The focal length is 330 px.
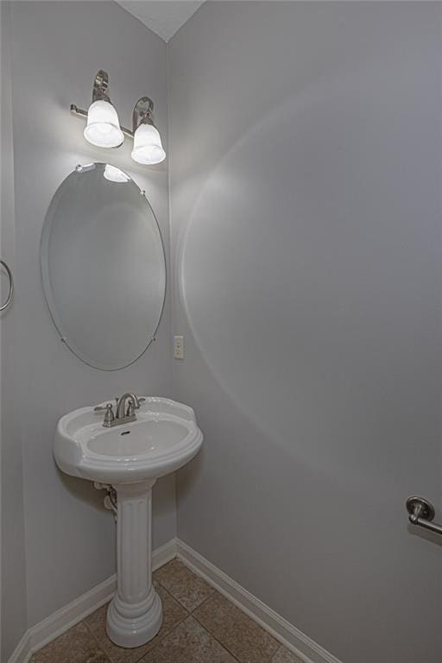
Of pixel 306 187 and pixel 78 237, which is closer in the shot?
pixel 306 187

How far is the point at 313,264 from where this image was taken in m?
1.16

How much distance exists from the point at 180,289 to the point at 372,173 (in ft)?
3.25

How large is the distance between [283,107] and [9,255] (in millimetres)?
1138

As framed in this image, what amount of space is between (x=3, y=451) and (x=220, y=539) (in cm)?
103

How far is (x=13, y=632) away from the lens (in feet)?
3.83

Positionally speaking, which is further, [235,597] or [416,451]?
[235,597]

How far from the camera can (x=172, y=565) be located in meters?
1.71

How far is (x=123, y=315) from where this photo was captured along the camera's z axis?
5.16 ft

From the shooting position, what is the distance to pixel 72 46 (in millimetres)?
1349

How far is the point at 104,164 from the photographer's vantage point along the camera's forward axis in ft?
4.78

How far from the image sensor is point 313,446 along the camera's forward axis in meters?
1.19

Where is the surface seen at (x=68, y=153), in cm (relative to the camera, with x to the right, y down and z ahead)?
(-62, -73, 135)

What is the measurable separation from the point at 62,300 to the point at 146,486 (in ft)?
2.71

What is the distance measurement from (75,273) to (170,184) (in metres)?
0.71

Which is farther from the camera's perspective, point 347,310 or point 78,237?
point 78,237

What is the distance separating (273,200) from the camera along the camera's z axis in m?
1.27

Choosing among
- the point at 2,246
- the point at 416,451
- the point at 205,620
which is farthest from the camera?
the point at 205,620

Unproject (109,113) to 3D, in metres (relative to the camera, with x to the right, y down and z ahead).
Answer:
(-0.43, -0.85, 1.28)

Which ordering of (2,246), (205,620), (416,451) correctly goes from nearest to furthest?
(416,451)
(2,246)
(205,620)

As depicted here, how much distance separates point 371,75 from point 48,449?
173 cm

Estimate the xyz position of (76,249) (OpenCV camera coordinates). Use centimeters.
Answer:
(-62, -35, 140)

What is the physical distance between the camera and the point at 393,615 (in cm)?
101
